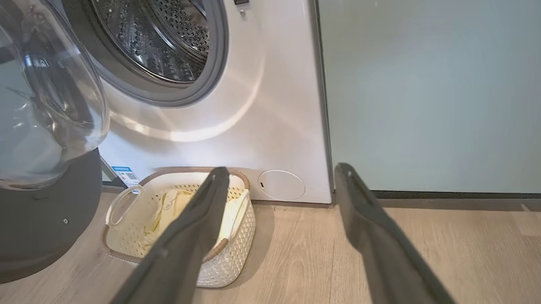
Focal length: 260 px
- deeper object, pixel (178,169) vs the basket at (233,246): Pixel (178,169)
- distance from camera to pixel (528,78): 0.335 meters
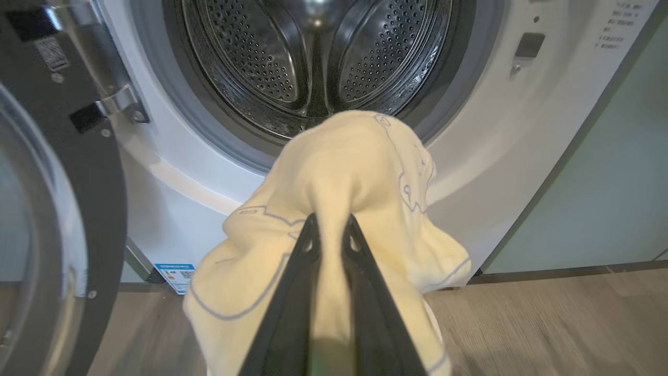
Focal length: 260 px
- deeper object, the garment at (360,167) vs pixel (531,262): Pixel (531,262)
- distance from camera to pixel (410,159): 0.144 meters
